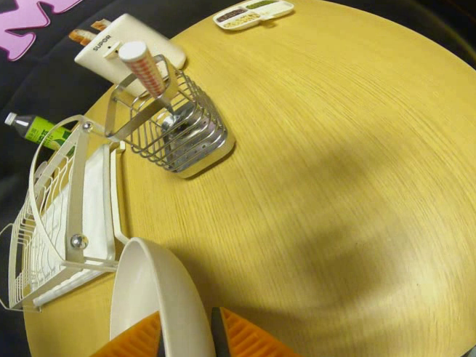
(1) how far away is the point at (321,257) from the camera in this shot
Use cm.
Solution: 13.8
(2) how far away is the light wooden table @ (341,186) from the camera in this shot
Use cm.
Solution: 15.4
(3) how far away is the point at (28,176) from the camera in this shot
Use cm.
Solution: 66.8
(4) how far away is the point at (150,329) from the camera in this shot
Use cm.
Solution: 8.8
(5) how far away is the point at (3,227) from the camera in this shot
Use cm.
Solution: 63.6
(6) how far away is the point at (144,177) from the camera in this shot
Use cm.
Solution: 27.0
